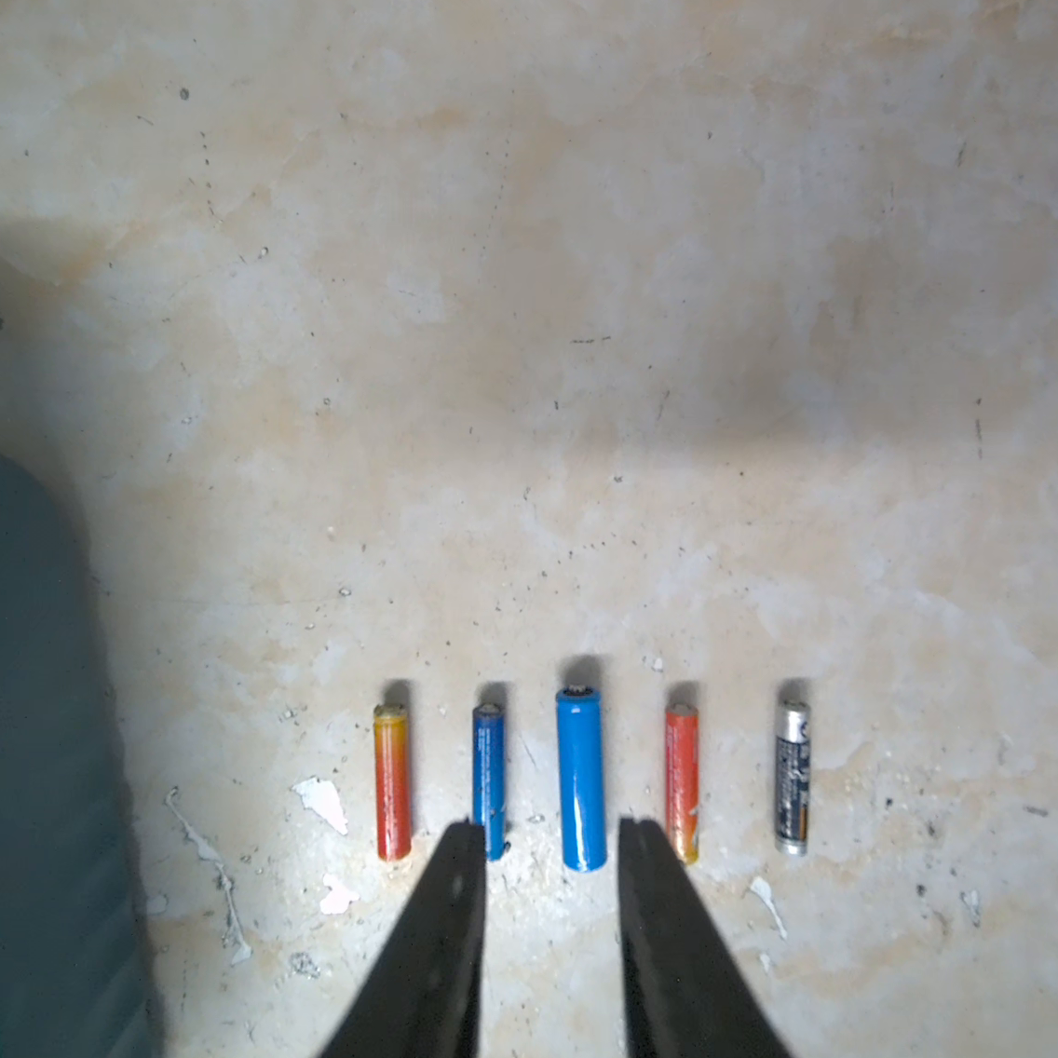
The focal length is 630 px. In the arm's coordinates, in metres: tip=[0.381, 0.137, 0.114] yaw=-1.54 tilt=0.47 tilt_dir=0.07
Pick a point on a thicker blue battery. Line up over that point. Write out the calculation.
Thicker blue battery: at (576, 701)
Where the gripper would land: (532, 678)
Error right in the image ~ 0.014 m
Error up in the image ~ -0.003 m
Image right, in the arm's axes = (cos(yaw), sin(yaw)) = (cos(-1.54), sin(-1.54)) = (0.031, -1.000)
Image up, in the arm's axes = (-sin(yaw), cos(yaw)) = (1.000, 0.031)
Move = error right * image right + error up * image up = 0.014 * (0.031, -1.000) + (-0.003) * (1.000, 0.031) = (-0.003, -0.014) m
New position = tip + move = (0.381, 0.137) + (-0.003, -0.014) = (0.378, 0.123) m
Length of the move = sqrt((-0.003)**2 + (-0.014)**2) = 0.014 m
Already lined up (within 0.02 m)? 0.014 < 0.02, so yes
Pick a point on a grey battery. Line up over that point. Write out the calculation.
Grey battery: at (794, 705)
Where the gripper would land: (532, 678)
Error right in the image ~ 0.080 m
Error up in the image ~ -0.006 m
Image right, in the arm's axes = (cos(yaw), sin(yaw)) = (cos(-1.54), sin(-1.54)) = (0.031, -1.000)
Image up, in the arm's axes = (-sin(yaw), cos(yaw)) = (1.000, 0.031)
Move = error right * image right + error up * image up = 0.080 * (0.031, -1.000) + (-0.006) * (1.000, 0.031) = (-0.004, -0.080) m
New position = tip + move = (0.381, 0.137) + (-0.004, -0.080) = (0.377, 0.057) m
Length of the move = sqrt((-0.004)**2 + (-0.080)**2) = 0.080 m
Already lined up (within 0.02 m)? 0.080 >= 0.02, so no
